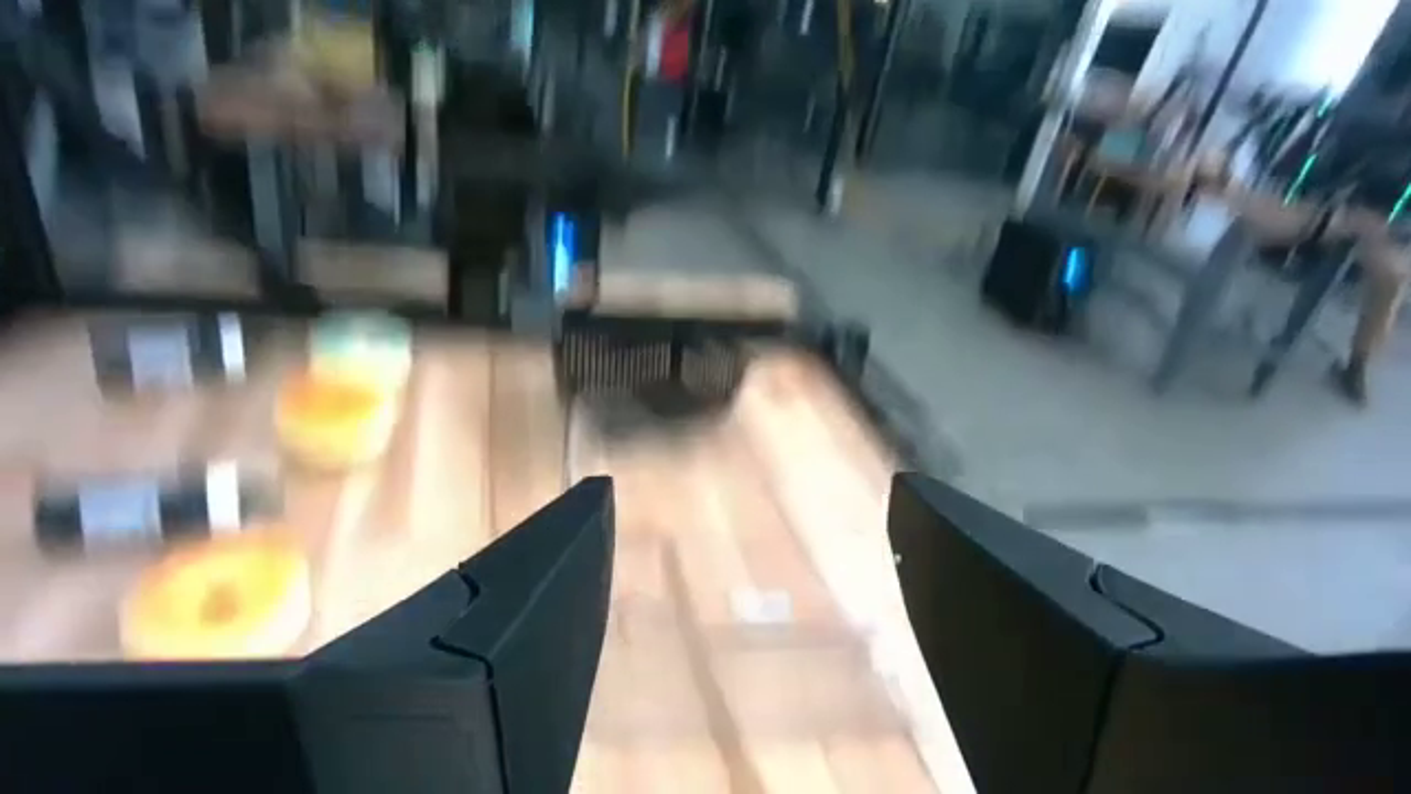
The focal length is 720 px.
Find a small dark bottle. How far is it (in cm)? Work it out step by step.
Position in the image: (139, 510)
Edge pixels: (152, 476), (162, 544)
Apparent size = √((162 - 152)² + (544 - 476)²) = 69 px
Physical size ≈ 4.1 cm
Depth = focal length × physical size / apparent size = 720 × 4.1 / 69 = 42.8 cm
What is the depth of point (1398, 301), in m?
3.236
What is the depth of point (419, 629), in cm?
6.4
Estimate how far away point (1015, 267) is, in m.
3.430
